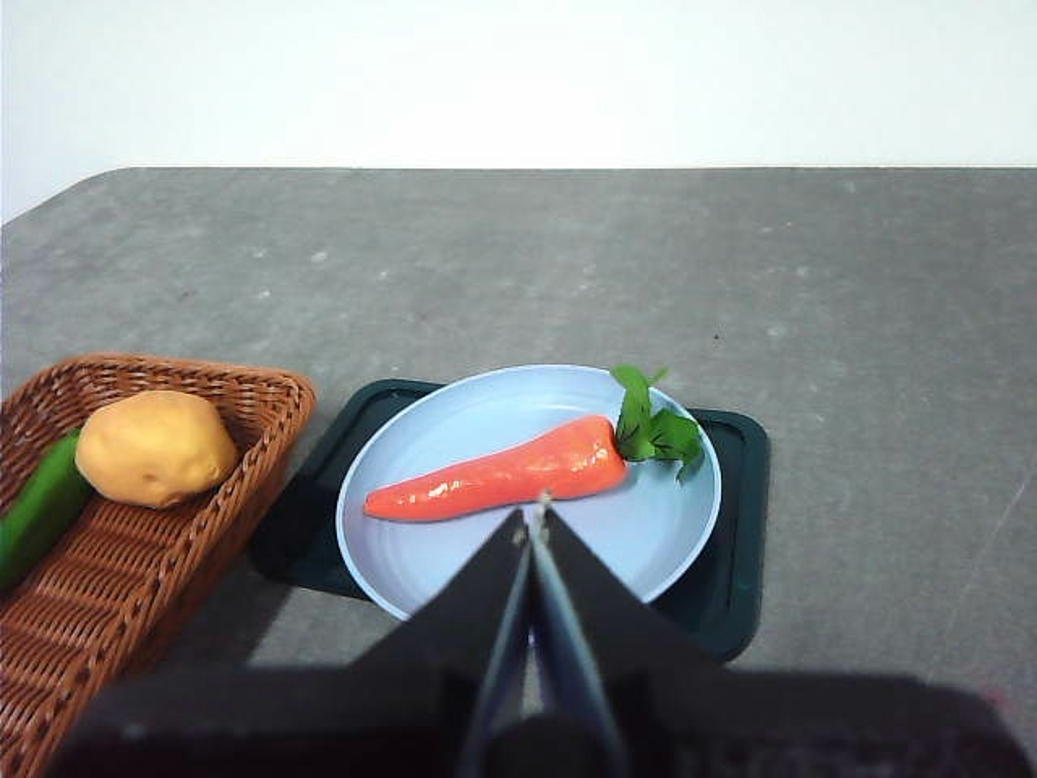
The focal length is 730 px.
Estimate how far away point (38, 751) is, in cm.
26.0
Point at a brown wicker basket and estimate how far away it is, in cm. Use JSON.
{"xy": [99, 608], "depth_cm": 36.9}
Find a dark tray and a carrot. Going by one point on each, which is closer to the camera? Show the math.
Dark tray: pixel (715, 600), depth ≈ 34.0 cm
Carrot: pixel (574, 461), depth ≈ 37.5 cm
Compare the depths: 34.0 < 37.5
Answer: dark tray
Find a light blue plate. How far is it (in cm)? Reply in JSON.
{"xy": [650, 525], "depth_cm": 37.4}
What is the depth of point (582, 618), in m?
0.089
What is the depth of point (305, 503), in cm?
42.3
